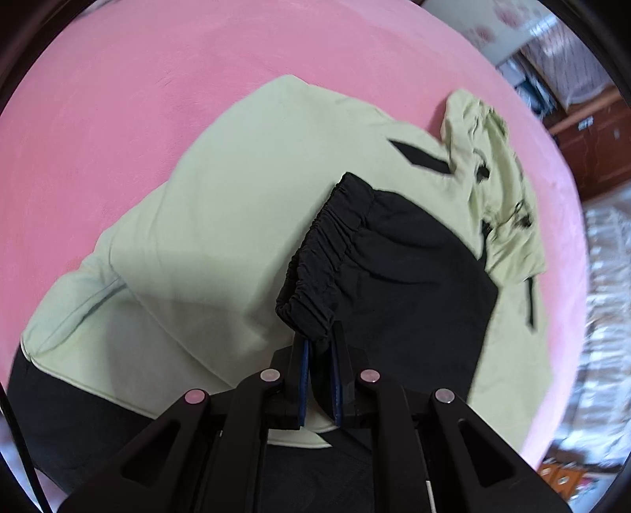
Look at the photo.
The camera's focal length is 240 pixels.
1. Tell me how far into the scene pixel (268, 255) sits, measured from the camera.
[1] 20.4 cm
[2] 9.2 cm
[3] 13.7 cm
[4] 30.3 cm
[3] 13.7 cm
2. How far does the camera sit from pixel (187, 364)?
[1] 93.1 cm
[2] 46.7 cm
[3] 23.4 cm
[4] 11.7 cm
[4] 11.7 cm
3. How far does the camera sit from pixel (171, 151)?
[1] 47.8 cm
[2] 84.4 cm
[3] 15.3 cm
[4] 27.1 cm
[3] 15.3 cm
4. Taking 20 cm as the threshold, is pixel (454, 85) beyond it from the camera?
[1] No
[2] Yes
[2] Yes
